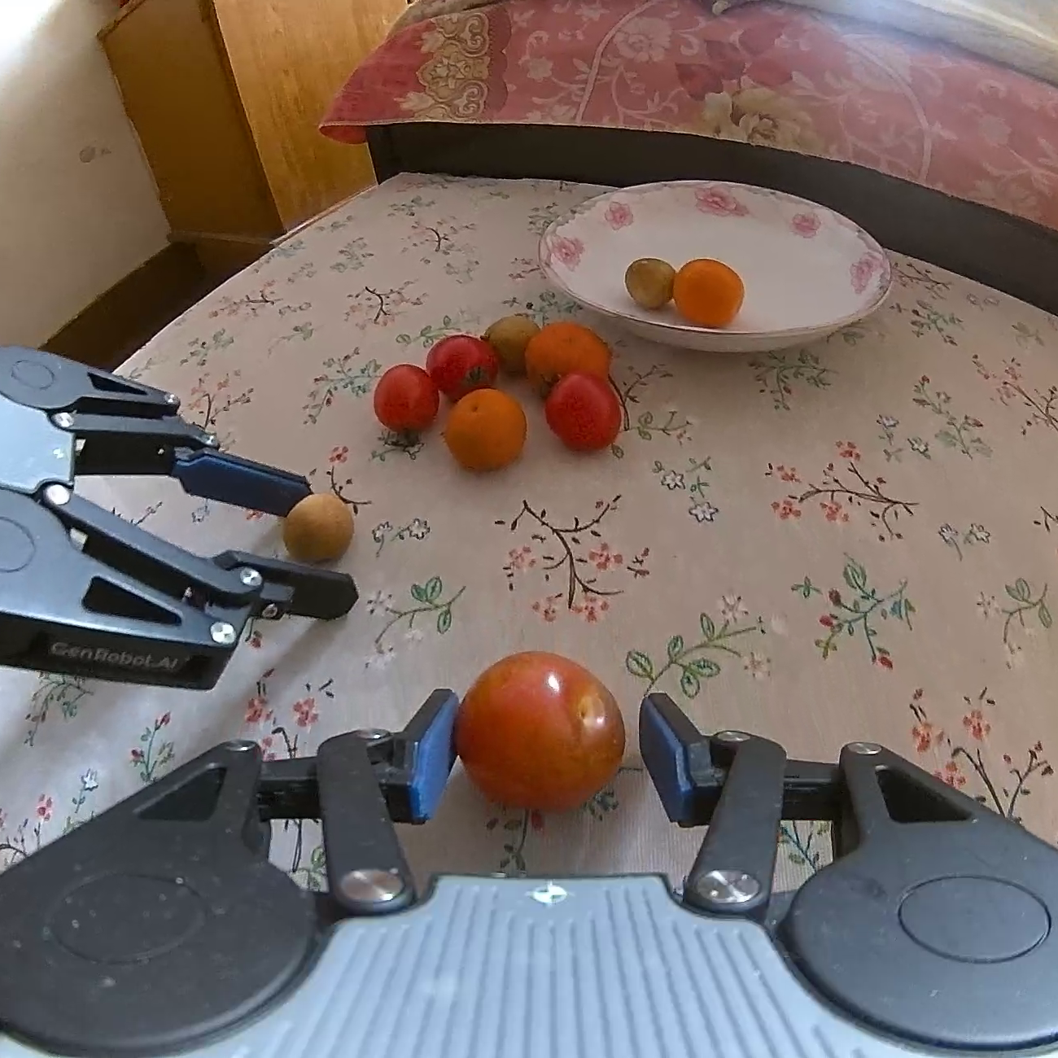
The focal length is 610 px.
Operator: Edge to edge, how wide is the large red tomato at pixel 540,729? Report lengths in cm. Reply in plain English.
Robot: 3.6 cm or so.
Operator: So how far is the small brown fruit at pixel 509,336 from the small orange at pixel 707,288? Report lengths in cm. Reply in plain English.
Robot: I'd say 9.3 cm.
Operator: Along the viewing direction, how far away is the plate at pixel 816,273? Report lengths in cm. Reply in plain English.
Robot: 27.8 cm, roughly.
